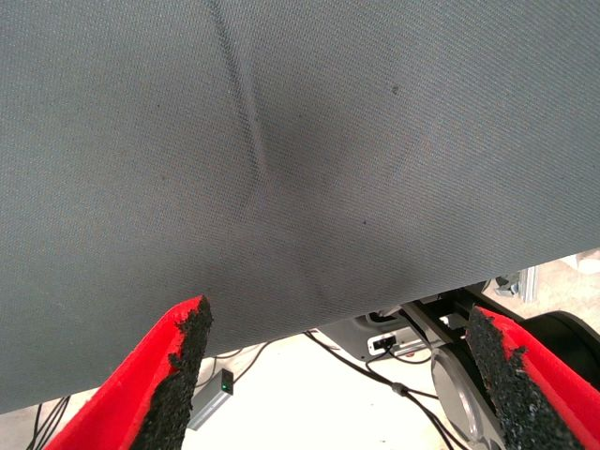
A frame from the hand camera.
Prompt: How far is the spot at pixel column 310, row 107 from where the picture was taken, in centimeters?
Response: 11.1 cm

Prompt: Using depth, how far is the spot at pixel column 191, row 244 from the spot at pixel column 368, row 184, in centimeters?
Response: 6.4 cm

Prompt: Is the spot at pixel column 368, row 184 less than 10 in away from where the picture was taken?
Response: yes

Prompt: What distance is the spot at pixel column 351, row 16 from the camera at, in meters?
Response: 0.103 m

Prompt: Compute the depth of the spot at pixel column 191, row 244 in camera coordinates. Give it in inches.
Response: 4.9 in

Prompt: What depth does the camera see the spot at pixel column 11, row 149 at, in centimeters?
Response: 10.3 cm

